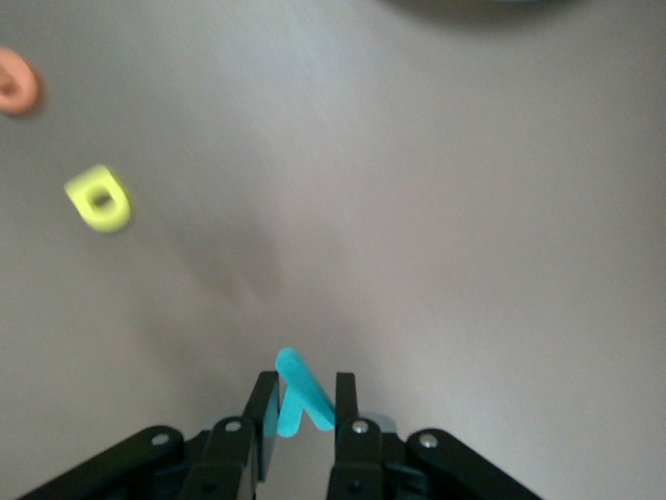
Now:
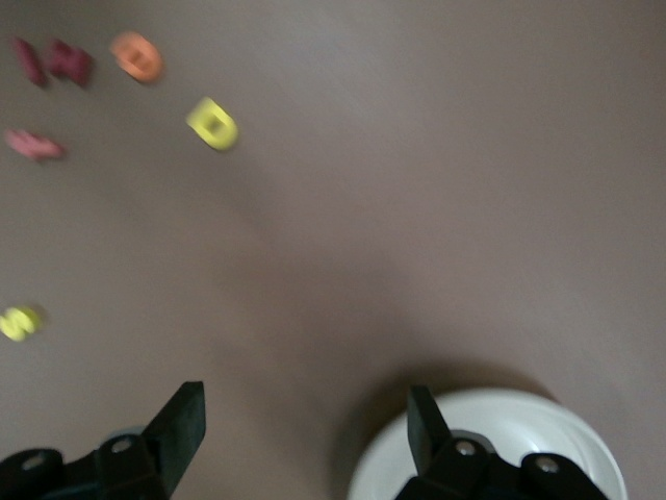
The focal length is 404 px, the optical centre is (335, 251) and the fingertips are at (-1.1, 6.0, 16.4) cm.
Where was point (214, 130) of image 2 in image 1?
[101, 206]
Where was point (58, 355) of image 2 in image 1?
out of view
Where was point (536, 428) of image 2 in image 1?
out of view
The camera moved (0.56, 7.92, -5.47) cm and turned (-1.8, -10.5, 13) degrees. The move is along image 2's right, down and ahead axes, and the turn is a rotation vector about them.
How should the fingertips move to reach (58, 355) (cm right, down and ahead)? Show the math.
In image 1: out of view, so can't triangulate
Depth by eye ≈ 31.1 cm
Right of the camera ≈ -21.6 cm
Down from the camera ≈ 8.1 cm
From the fingertips = (right, down, depth) - fingertips = (-21.6, 8.1, 31.1) - (-1.1, 6.0, 16.4) = (-20.5, 2.1, 14.7) cm
Between the fingers? no
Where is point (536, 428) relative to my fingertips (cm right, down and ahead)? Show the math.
In image 1: out of view, so can't triangulate
Depth by eye ≈ 29.2 cm
Right of the camera ≈ 14.7 cm
Down from the camera ≈ 12.9 cm
From the fingertips = (right, down, depth) - fingertips = (14.7, 12.9, 29.2) - (-1.1, 6.0, 16.4) = (15.8, 6.9, 12.8) cm
Between the fingers? no
